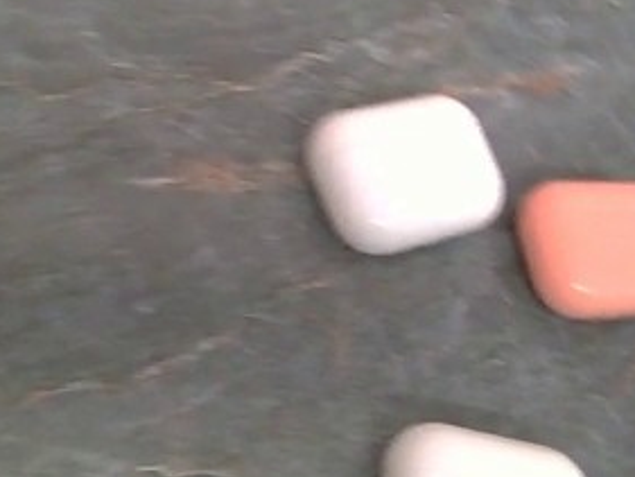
I'd like to know the distance between the coral case at (606, 247) and the white cases at (405, 172).
roughly 0.071 meters
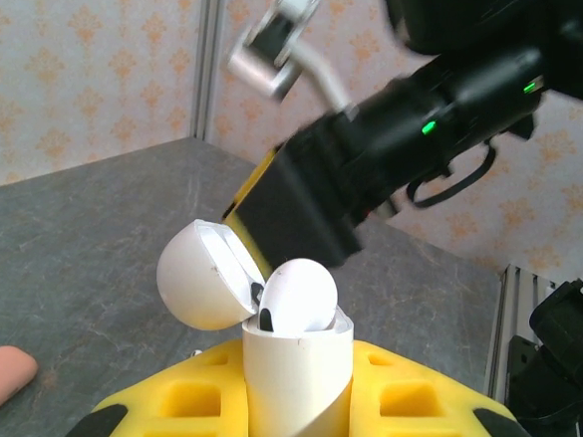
I'd like to know the distance between the white charging case at (296, 378) and point (298, 348).
roughly 0.005 meters
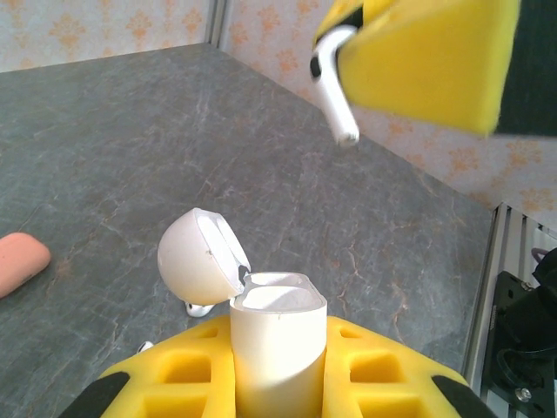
I'd like to know the distance between point (361, 171) and the white earbud at (333, 87).
roughly 0.512 meters
